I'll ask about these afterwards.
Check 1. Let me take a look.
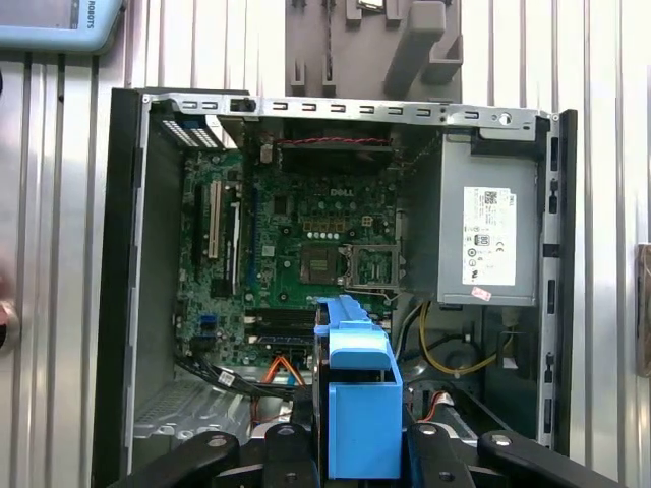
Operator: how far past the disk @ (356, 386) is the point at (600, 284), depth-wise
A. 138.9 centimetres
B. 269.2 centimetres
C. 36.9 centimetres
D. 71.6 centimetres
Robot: C. 36.9 centimetres
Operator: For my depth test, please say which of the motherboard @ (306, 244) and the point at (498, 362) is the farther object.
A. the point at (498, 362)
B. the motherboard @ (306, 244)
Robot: B. the motherboard @ (306, 244)
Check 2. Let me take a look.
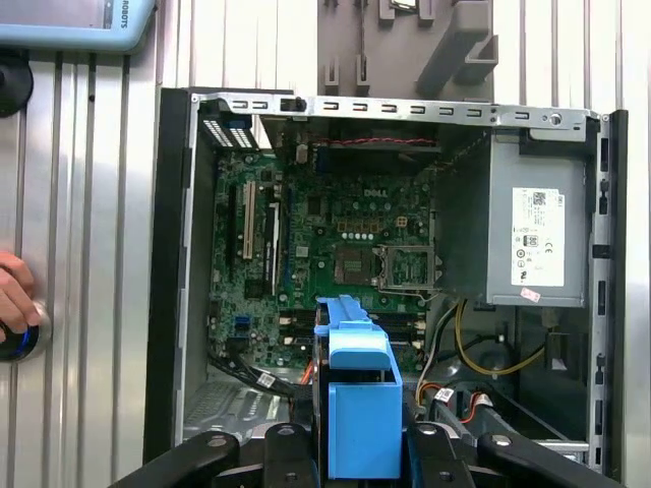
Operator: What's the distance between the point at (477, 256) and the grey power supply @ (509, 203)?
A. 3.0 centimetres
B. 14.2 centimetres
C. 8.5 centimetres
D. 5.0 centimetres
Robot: D. 5.0 centimetres
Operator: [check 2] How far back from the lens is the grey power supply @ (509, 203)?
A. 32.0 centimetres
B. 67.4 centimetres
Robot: A. 32.0 centimetres
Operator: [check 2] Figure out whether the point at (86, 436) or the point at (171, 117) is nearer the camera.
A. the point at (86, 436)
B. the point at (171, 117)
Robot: B. the point at (171, 117)
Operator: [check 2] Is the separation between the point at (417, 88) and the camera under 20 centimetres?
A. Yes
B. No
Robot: B. No
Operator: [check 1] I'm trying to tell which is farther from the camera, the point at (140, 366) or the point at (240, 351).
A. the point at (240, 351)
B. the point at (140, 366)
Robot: A. the point at (240, 351)
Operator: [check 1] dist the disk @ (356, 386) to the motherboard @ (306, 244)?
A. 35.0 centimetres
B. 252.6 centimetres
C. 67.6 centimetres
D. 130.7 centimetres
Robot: A. 35.0 centimetres
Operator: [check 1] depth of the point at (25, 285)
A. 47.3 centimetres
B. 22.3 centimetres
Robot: A. 47.3 centimetres
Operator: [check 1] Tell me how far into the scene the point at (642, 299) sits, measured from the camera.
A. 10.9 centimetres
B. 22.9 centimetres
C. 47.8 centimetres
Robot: C. 47.8 centimetres
